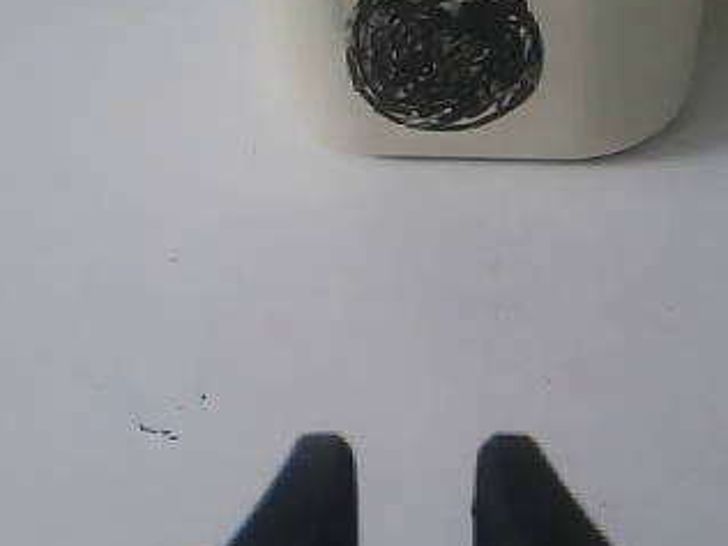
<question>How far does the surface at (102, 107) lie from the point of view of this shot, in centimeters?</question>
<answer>About 50.9 cm.</answer>
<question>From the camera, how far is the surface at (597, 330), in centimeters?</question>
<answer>About 36.6 cm.</answer>
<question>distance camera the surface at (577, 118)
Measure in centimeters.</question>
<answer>About 41.1 cm.</answer>
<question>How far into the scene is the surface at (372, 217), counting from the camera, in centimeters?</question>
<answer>About 42.5 cm.</answer>
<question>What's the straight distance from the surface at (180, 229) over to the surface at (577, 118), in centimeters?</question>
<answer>About 15.5 cm.</answer>
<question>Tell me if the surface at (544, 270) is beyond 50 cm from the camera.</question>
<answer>No.</answer>
